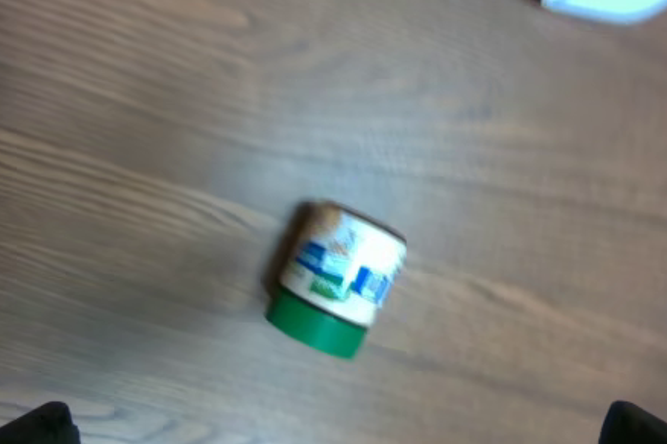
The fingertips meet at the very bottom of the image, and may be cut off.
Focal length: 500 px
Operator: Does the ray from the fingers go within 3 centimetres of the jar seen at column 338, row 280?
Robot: nope
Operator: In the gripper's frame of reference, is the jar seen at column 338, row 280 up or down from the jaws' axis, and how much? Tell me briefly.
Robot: Shift 6.8 centimetres down.
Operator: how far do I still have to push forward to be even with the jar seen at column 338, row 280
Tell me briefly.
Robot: 18.5 centimetres forward.
